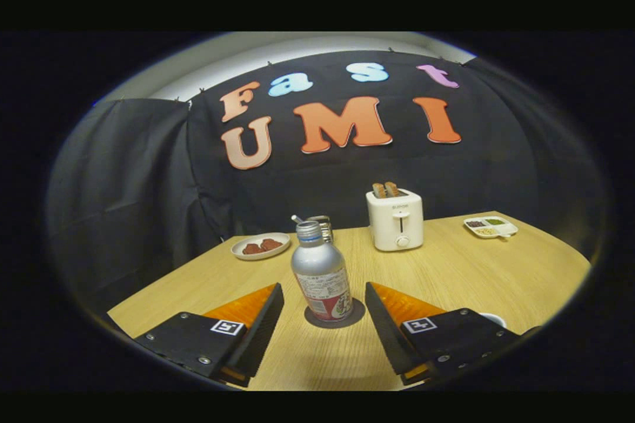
Planning a pinch grasp on the bottle: how wide is it? -> about 6.6 cm
Need depth of the toaster from the camera. -> about 45.0 cm
Of the bottle and the dark round coaster, which sits deeper in the scene? -> the dark round coaster
Next, the distance between the dark round coaster located at column 358, row 307 and the bottle located at column 319, row 266. -> about 13.6 cm
